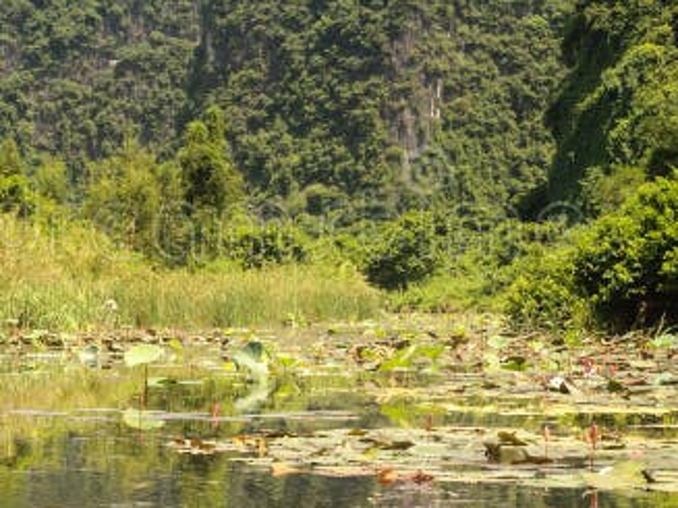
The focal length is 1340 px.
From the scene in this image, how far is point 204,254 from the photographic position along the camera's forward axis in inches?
1687

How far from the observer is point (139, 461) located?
19.8 ft

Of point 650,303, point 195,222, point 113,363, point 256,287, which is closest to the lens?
point 113,363

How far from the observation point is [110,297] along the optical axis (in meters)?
20.1

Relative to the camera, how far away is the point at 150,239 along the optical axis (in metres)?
43.5

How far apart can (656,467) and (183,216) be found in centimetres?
4036

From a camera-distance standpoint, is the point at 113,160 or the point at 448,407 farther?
the point at 113,160

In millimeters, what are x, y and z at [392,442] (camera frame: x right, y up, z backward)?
(246, -865, -6190)

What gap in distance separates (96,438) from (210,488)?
1.75 m

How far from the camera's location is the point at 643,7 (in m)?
56.2

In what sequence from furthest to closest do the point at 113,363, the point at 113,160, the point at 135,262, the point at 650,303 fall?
1. the point at 113,160
2. the point at 135,262
3. the point at 650,303
4. the point at 113,363

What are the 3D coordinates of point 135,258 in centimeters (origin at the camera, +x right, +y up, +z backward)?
(-438, -9, -2867)

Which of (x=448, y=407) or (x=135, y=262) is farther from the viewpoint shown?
(x=135, y=262)

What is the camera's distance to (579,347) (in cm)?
1495

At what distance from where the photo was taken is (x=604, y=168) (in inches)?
1968

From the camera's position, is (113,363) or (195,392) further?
(113,363)

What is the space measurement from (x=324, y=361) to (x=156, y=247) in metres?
30.2

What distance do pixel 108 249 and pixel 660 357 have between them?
1338 centimetres

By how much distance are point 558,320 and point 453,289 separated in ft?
74.1

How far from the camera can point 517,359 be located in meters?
10.4

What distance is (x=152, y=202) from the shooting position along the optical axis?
4607 centimetres

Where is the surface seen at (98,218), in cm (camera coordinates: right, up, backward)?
(-879, 129, -4855)

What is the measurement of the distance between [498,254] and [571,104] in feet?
49.9
